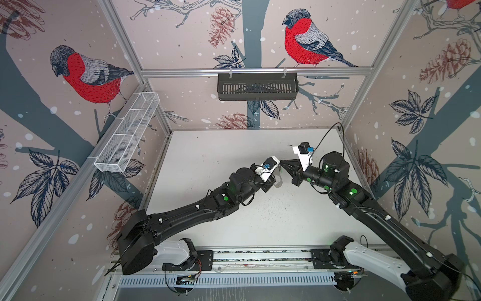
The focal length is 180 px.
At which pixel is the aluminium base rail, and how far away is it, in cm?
(237, 267), 73.6 cm
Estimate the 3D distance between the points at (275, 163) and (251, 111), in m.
0.69
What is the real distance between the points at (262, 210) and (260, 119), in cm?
60.8
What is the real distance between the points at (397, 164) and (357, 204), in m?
0.48
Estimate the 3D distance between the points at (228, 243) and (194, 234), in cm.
15.9
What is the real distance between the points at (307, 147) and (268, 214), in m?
0.45
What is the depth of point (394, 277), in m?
0.47
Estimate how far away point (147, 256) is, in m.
0.43
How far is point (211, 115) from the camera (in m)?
1.23
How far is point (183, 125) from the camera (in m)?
1.27
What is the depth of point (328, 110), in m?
1.18
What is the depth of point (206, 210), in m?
0.51
